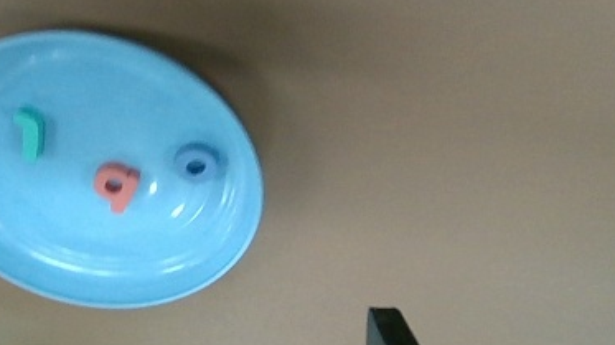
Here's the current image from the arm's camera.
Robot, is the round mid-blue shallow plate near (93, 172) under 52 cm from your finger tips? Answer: yes
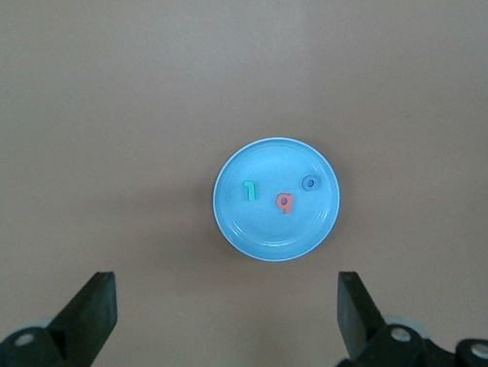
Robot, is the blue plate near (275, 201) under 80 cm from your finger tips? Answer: yes
